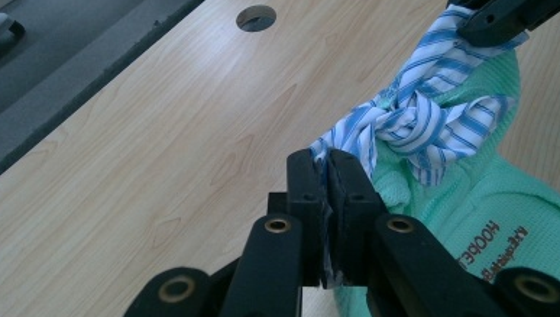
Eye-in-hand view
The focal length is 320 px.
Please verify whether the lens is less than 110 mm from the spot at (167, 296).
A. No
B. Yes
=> B.
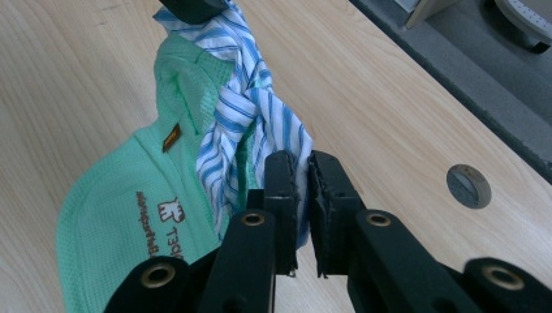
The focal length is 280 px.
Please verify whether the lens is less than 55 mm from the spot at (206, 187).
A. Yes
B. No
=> B.
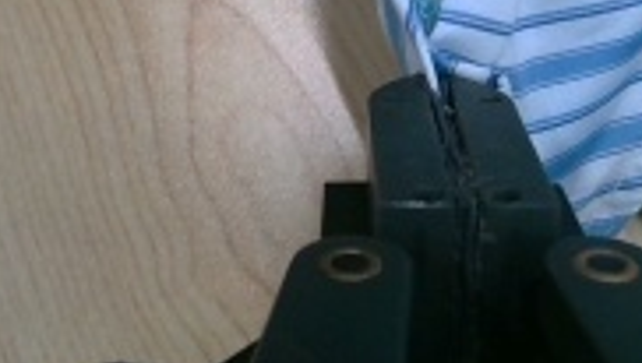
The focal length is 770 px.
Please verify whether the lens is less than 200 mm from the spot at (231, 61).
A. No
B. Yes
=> B.
